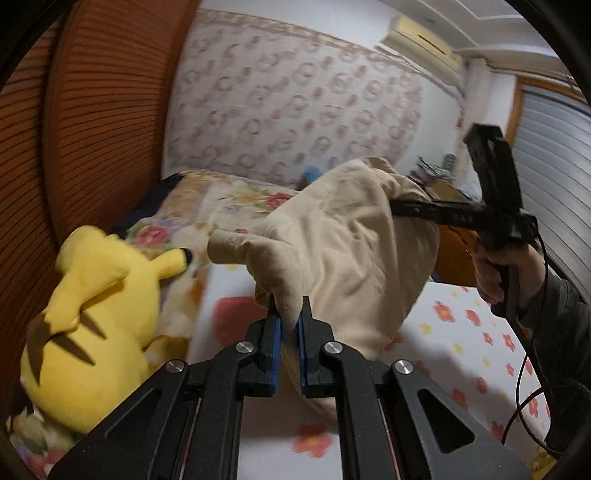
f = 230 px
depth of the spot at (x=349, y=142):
1.72 m
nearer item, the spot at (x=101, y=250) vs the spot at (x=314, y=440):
The spot at (x=314, y=440)
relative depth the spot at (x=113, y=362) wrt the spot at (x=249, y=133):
-1.41 m
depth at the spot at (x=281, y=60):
1.29 m
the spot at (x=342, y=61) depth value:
1.31 m
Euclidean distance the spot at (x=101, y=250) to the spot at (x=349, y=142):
1.89 m
